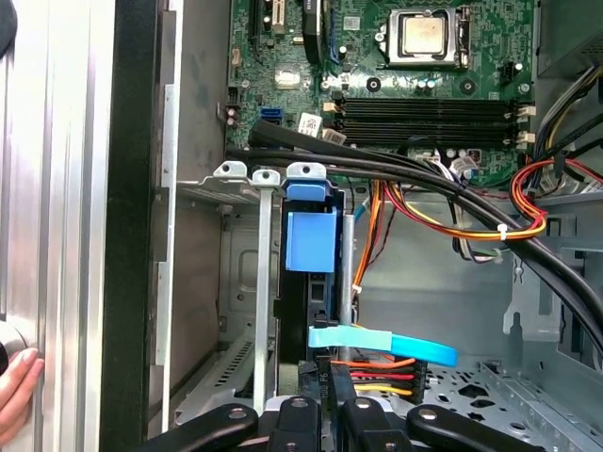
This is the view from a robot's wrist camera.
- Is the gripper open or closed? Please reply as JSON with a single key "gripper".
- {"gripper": "closed"}
- Tell me the distance from the viewpoint to the point at (309, 241). Tell me briefly.
- It's about 17 centimetres away.
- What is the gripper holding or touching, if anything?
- a black connector with colored wires
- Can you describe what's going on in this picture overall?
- A black gripper reaches into an open metal computer case with a green circuit board, black memory slots and bundles of colored cables. Near the gripper are a blue-fronted drive holder and a bright blue strap by a black connector. Part of a person's hand shows at the left edge, beside a ribbed silver surface.
